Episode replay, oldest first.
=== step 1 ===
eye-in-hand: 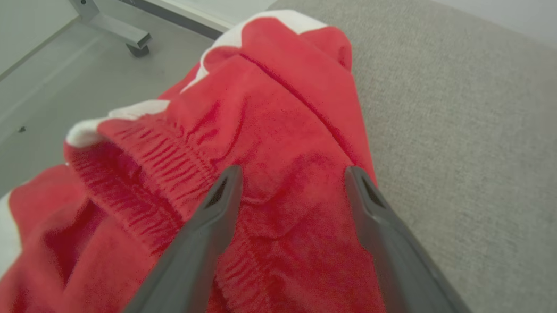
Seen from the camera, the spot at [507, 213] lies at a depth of 0.112m.
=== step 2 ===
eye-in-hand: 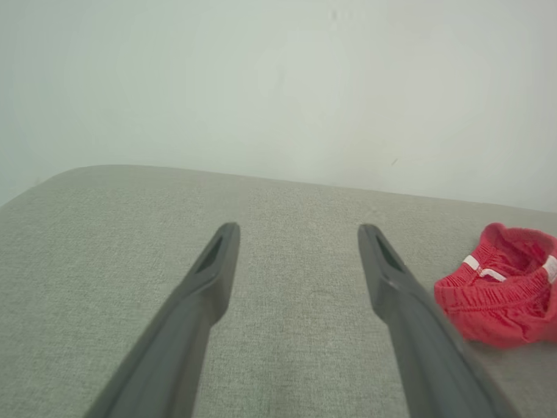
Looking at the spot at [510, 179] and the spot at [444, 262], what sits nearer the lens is the spot at [444, 262].
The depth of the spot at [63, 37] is 0.535m.
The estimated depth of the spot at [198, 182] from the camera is 0.413m.
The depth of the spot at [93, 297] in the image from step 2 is 0.226m.
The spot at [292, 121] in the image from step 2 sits 0.598m from the camera.
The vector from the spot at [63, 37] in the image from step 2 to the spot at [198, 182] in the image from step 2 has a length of 0.403m.
